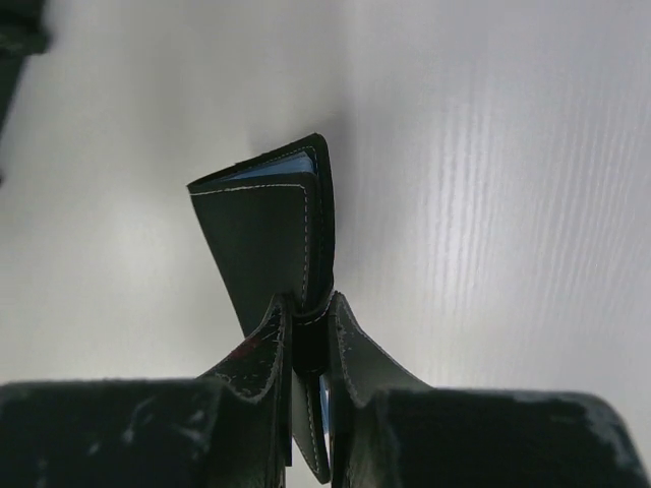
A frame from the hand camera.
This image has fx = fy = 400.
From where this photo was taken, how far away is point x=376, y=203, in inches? 8 inches
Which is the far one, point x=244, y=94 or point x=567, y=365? point x=567, y=365
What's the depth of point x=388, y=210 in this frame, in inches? 8 inches
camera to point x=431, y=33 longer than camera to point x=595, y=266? no
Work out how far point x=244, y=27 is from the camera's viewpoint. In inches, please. 7 inches
